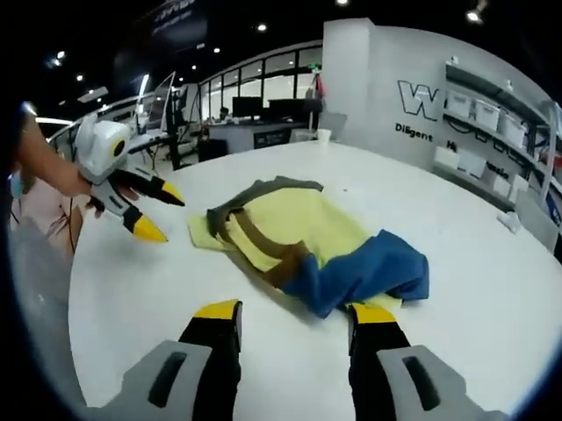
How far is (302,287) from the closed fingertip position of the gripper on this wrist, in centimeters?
2.8

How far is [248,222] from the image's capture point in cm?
23.8

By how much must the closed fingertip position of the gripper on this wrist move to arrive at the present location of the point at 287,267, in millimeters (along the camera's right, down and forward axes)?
(-15, -11, 41)

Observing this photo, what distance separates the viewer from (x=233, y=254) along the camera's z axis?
231 mm

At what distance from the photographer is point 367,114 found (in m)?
2.02

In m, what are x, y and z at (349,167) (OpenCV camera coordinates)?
(0.193, -0.171, 0.580)

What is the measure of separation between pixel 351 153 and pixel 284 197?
0.65m

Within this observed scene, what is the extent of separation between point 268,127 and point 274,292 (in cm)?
223.7

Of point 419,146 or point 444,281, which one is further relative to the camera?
point 419,146

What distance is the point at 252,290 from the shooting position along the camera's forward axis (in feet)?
0.61

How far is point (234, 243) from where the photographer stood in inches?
8.46

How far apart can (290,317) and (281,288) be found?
3.2 centimetres

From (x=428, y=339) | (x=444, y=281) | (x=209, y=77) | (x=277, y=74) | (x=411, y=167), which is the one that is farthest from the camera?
(x=209, y=77)

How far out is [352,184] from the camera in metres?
0.45

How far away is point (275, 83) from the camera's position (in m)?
3.34

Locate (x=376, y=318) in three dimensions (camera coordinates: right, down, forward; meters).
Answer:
(0.043, 0.051, 0.079)

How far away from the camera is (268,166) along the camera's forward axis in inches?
21.43

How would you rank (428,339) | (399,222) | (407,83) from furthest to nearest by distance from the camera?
1. (407,83)
2. (399,222)
3. (428,339)

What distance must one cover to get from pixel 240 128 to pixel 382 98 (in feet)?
6.29

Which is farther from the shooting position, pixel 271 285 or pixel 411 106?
pixel 411 106

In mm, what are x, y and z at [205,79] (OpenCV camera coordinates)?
(-3035, -4911, 4576)

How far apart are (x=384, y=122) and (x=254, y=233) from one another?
2.58 meters

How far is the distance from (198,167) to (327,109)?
2311mm

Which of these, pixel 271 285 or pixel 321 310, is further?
pixel 271 285

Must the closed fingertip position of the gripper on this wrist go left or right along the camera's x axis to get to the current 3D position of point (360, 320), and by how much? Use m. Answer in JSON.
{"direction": "right", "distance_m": 0.023}

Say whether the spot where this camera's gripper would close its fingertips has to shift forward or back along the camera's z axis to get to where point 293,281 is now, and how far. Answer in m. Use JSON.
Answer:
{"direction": "forward", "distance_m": 0.035}

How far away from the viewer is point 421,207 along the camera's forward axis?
37.4 centimetres
